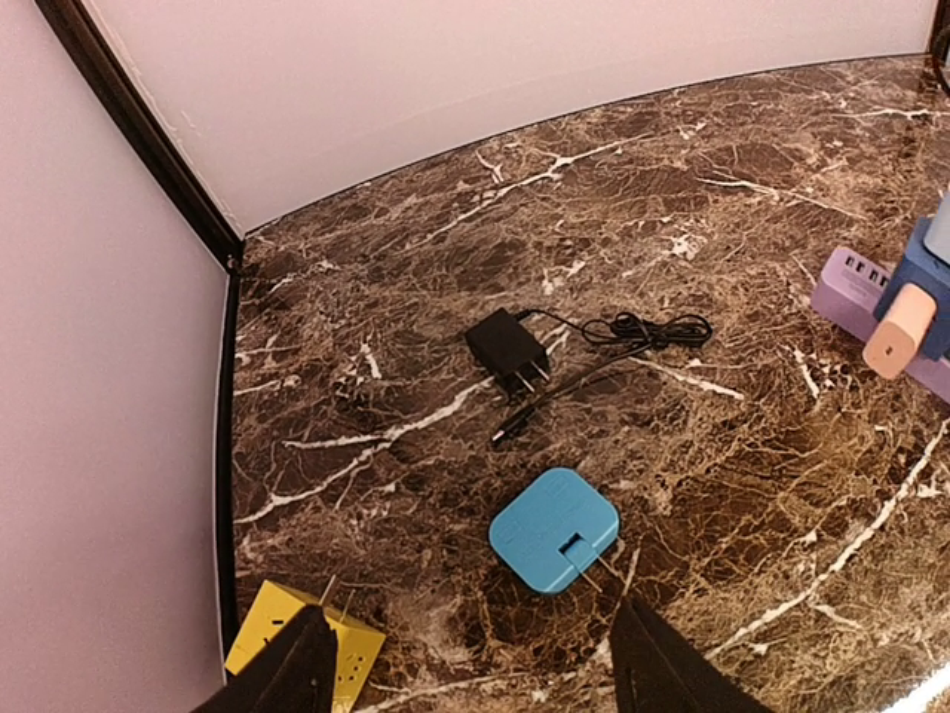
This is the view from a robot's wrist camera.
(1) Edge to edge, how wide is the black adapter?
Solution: That'd be about 3.7 centimetres.
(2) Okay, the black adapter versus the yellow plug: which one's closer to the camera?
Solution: The yellow plug, by the look of it.
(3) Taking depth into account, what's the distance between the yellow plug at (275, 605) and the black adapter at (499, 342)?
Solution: ~21.5 centimetres
